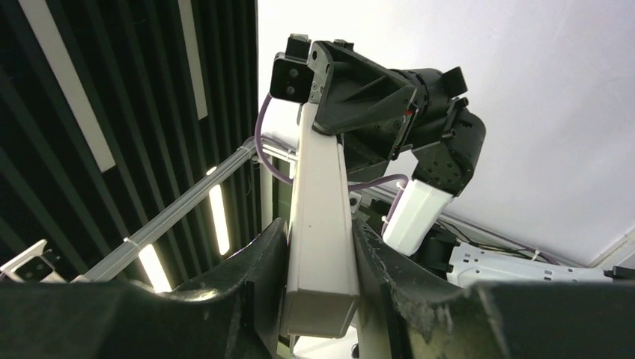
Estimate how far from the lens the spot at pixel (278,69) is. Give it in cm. 31 centimetres
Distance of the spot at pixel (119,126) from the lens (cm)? 175 centimetres
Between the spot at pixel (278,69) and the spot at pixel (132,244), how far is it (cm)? 56 centimetres
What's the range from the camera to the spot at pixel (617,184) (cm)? 62 centimetres
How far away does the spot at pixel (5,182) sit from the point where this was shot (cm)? 138 centimetres
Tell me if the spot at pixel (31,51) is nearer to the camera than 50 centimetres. Nope
